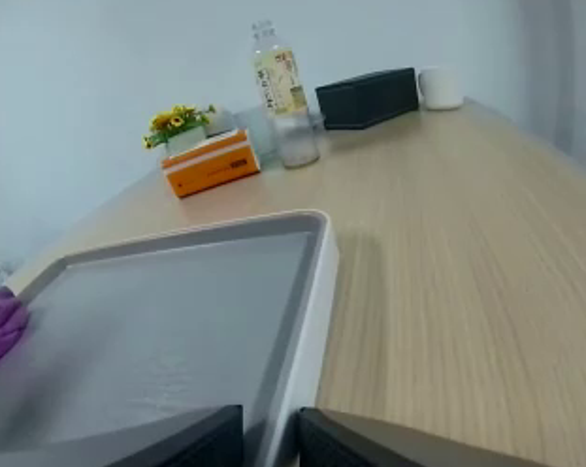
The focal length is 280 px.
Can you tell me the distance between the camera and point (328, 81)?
770mm

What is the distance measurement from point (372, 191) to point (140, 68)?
3.171 feet

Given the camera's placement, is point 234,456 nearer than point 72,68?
Yes

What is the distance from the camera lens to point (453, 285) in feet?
0.536

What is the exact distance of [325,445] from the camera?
7.6cm

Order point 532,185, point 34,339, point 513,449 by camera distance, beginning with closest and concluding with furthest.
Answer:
point 513,449 → point 34,339 → point 532,185

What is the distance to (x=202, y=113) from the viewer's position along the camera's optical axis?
86.1cm

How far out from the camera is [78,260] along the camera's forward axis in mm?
316

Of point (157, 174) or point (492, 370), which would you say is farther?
point (157, 174)

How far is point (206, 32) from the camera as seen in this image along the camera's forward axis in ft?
2.490

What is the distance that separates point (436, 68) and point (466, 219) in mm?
499

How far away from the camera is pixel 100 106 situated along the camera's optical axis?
95.0 centimetres

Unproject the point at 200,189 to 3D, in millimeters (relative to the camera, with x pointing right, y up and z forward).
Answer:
(-161, 80, 486)

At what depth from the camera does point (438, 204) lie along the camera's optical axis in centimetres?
25.1

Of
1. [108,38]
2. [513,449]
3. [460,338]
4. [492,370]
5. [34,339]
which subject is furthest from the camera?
[108,38]

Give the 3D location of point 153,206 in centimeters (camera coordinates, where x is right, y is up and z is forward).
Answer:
(-26.8, 5.8, 51.6)

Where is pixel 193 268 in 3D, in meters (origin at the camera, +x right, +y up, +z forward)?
(-0.081, -0.027, 0.222)

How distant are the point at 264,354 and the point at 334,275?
0.076m

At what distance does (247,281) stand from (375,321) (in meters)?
0.087

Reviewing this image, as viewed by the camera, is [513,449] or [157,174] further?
[157,174]

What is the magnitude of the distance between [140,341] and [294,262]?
11.5cm

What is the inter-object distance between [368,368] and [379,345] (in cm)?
1.5

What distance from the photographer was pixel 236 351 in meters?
0.137
